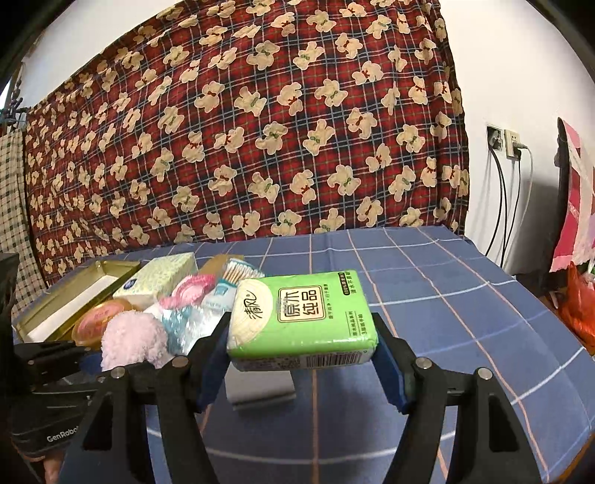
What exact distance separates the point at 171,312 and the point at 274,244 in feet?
1.043

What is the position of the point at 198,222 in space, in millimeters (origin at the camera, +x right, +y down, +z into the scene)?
(-259, -85, 536)

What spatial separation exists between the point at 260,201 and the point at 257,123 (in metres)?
0.187

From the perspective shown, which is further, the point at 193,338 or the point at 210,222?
the point at 210,222

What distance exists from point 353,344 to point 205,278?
8.86 inches

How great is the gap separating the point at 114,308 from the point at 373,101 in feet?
1.963

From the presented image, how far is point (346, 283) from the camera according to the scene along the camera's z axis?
0.116 meters

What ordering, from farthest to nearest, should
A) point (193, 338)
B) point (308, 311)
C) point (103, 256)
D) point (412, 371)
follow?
point (103, 256) → point (193, 338) → point (308, 311) → point (412, 371)

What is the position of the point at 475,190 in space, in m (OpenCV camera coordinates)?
(0.499, -0.186, 0.489)

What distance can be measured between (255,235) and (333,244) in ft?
0.669

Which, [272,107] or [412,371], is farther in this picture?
[272,107]

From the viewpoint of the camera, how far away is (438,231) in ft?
1.561

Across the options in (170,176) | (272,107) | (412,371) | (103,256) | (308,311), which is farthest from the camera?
(103,256)

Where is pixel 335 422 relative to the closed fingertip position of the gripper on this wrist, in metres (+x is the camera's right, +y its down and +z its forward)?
(0.025, 0.088, 0.009)

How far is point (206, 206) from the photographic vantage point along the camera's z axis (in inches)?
20.36

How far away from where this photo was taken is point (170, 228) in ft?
1.762

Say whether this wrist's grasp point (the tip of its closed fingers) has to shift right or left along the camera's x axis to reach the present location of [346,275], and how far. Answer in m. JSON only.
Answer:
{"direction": "right", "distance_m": 0.024}

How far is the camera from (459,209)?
0.476 metres

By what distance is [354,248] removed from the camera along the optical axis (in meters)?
0.444

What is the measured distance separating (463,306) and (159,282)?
0.399 metres

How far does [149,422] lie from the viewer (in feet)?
0.413

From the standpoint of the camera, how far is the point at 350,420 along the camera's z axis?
5.41 inches

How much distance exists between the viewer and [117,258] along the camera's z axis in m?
0.528

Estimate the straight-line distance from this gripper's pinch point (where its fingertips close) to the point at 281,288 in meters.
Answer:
0.027

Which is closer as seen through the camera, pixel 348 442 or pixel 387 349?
pixel 387 349

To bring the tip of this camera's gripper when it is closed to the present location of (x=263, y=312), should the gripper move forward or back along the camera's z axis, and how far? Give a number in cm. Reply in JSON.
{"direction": "back", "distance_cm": 2.5}

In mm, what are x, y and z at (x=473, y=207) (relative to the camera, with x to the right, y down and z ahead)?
(495, -141, 506)
